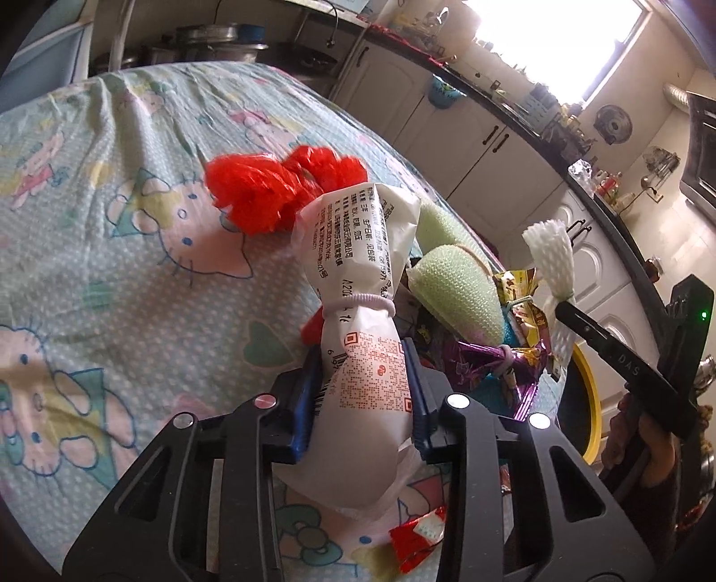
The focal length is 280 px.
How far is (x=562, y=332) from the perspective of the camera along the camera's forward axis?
0.202 metres

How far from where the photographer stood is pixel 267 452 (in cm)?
6.5

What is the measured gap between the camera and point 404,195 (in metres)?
0.151

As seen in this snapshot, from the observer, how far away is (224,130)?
0.234 m

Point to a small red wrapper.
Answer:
(415, 541)

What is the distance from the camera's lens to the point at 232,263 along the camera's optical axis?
0.537 feet

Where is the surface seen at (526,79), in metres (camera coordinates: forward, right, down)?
(1.149, 1.093, -1.330)

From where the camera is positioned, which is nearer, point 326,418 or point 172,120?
point 326,418

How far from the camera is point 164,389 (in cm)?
10.4

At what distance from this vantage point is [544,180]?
110.9cm

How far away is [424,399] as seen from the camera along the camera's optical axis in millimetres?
82

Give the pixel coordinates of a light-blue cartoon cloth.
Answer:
(90,250)

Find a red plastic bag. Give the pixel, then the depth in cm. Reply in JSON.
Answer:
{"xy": [278, 192], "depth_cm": 13.6}

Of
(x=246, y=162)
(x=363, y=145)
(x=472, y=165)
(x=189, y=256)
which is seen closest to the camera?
(x=246, y=162)

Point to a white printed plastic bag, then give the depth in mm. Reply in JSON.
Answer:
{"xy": [358, 323], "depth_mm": 103}

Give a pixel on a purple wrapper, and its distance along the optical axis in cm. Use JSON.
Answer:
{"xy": [487, 363], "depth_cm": 14.3}

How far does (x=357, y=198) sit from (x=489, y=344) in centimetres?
11.7

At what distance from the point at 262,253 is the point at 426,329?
0.126 m

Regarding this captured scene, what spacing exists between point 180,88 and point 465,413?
0.454 m

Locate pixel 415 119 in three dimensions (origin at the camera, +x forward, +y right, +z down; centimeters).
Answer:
(119.4, 29.4, -83.9)

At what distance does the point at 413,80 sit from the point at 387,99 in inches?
6.92

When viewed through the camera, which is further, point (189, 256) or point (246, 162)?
point (189, 256)
